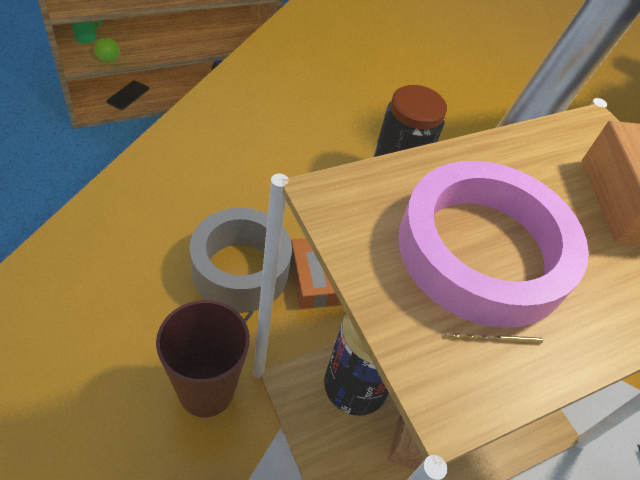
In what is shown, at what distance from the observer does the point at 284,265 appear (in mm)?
618

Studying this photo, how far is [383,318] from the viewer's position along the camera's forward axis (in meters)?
0.31

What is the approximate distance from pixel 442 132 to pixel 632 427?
18.18 inches

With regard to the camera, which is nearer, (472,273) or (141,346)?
(472,273)

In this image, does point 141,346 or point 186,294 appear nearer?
point 141,346

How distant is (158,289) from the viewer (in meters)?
0.64

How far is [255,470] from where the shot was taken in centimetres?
53.2

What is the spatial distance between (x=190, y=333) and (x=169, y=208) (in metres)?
0.22

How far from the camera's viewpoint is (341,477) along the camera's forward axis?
53.2 cm

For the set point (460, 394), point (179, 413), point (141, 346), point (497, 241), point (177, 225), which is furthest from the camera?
point (177, 225)

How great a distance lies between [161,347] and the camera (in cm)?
48.5

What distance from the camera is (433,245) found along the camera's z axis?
31.7 centimetres

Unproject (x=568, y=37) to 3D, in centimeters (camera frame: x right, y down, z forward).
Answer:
(24.3, -19.8, 56.5)

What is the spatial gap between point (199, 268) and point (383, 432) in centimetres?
24.8

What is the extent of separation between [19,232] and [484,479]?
1516mm

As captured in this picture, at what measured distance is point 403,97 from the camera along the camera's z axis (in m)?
0.66

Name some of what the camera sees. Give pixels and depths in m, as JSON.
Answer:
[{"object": "cup", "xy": [203, 354], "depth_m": 0.567}]

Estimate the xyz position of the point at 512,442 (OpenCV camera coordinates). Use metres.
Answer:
(0.191, 0.201, 0.574)
